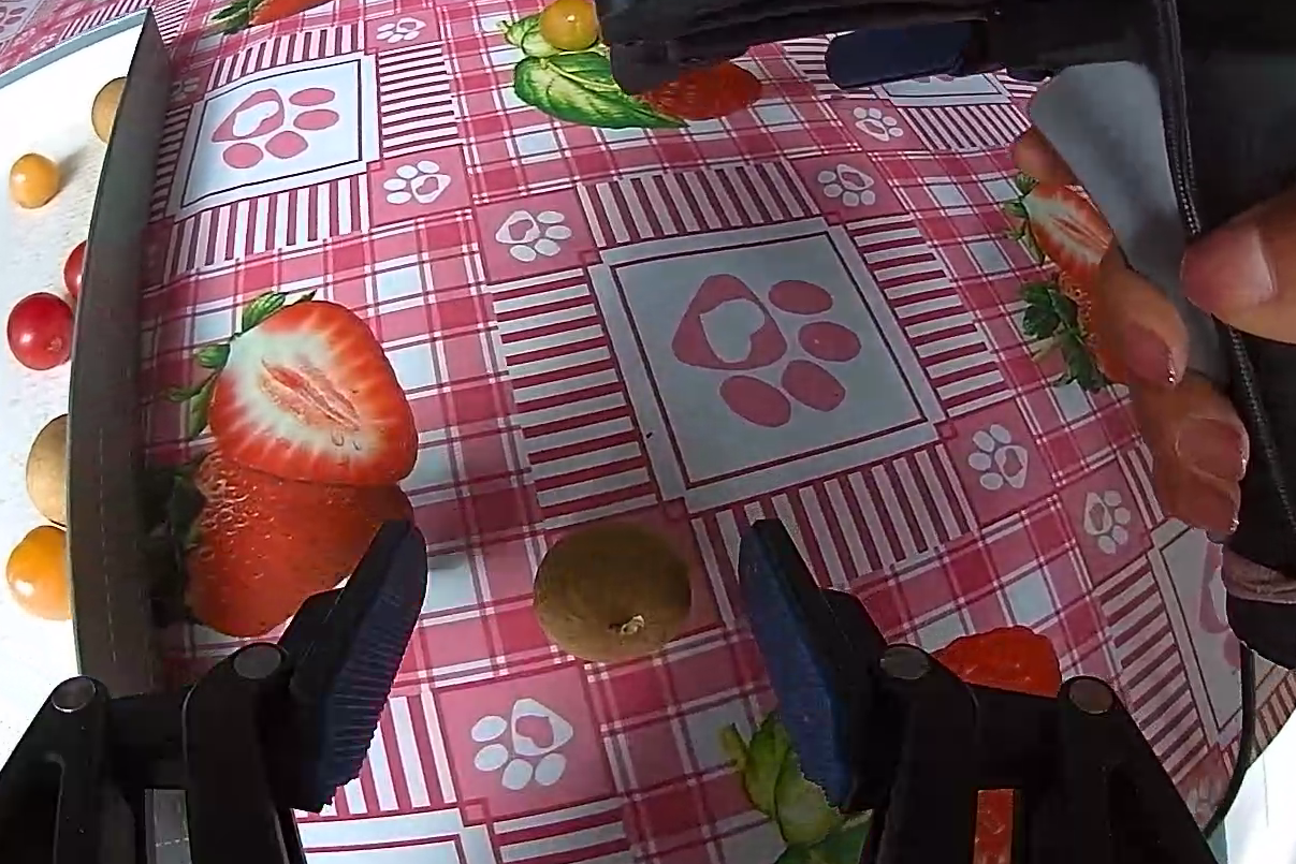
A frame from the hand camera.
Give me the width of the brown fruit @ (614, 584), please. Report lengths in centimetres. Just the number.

2.7

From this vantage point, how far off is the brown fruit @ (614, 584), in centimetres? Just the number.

10.7

